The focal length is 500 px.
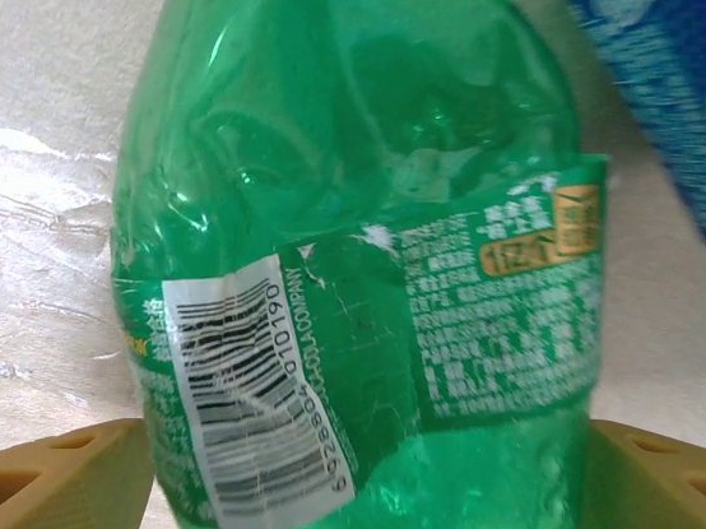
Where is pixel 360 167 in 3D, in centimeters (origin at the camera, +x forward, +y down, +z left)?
(6.8, -1.3, -0.1)

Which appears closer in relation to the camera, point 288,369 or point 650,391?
point 288,369

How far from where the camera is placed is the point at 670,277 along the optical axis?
97 millimetres

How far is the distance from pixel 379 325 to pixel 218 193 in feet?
0.090

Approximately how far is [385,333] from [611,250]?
0.179 ft

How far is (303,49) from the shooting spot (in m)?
0.068

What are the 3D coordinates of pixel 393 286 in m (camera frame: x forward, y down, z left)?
(0.066, 0.003, -0.005)

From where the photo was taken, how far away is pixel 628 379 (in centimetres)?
10.6

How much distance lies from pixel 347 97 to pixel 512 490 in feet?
0.200

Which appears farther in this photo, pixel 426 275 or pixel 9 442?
pixel 9 442

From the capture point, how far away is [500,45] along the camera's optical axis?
70 millimetres

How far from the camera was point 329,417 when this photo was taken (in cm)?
6.8

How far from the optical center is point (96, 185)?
8.8 cm

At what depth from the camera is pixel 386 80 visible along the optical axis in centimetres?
6.9

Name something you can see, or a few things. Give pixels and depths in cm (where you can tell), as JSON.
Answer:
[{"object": "blue-labelled bottle", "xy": [679, 101]}, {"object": "green bottle", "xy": [361, 279], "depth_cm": 6.6}]

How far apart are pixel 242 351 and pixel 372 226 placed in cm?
2.3

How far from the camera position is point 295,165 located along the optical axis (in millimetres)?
67
